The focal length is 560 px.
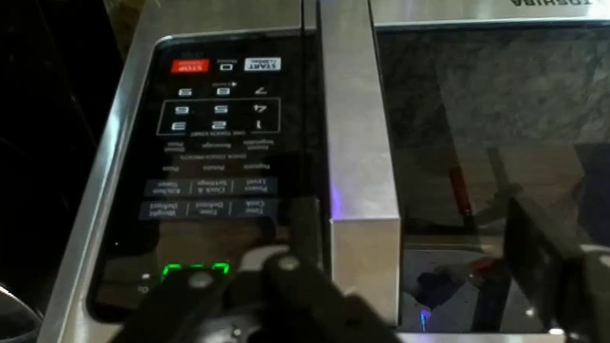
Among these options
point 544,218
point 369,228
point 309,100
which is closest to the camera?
point 544,218

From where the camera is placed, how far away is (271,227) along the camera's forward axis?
235 mm

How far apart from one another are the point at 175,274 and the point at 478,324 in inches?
5.17

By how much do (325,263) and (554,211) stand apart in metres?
0.109

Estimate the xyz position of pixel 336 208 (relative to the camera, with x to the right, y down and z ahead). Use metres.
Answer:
(0.011, 0.013, 0.192)

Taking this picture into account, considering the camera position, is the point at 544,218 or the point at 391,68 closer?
the point at 544,218

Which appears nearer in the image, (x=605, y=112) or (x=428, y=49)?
(x=605, y=112)

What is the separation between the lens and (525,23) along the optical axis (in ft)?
1.062

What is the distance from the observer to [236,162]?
0.850 ft

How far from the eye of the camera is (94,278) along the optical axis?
21.5 cm

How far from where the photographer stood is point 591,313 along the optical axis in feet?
0.330

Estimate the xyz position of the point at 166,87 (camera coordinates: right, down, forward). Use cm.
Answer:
(-7.2, -4.4, 29.5)

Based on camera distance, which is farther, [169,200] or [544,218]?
[169,200]

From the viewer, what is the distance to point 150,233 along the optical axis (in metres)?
0.234

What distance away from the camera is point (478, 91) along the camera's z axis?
0.951 feet

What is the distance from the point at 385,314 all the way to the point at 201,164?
11.0 centimetres

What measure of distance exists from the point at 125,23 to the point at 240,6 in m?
0.106

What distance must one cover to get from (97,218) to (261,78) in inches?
4.46

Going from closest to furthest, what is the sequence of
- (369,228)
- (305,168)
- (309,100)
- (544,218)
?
1. (544,218)
2. (369,228)
3. (305,168)
4. (309,100)

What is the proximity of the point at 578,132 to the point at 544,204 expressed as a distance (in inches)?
2.05

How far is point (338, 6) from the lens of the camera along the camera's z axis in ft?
0.900

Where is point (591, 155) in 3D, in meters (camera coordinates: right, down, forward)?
(0.133, -0.007, 0.261)

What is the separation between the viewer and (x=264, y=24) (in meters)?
0.324
